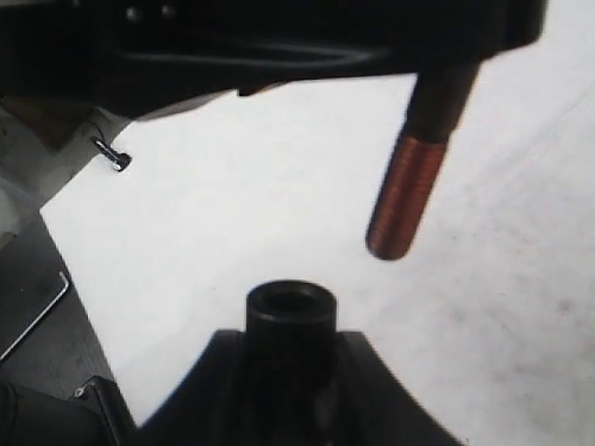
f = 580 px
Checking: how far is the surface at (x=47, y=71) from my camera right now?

Around 10.8 cm

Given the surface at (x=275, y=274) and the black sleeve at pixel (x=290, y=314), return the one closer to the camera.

The black sleeve at pixel (x=290, y=314)

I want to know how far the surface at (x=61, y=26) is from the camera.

Around 10.4 cm

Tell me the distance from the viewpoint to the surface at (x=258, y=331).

Around 10.7 cm

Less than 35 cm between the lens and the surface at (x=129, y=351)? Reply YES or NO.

NO

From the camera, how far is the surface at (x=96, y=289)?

Around 57.7 cm

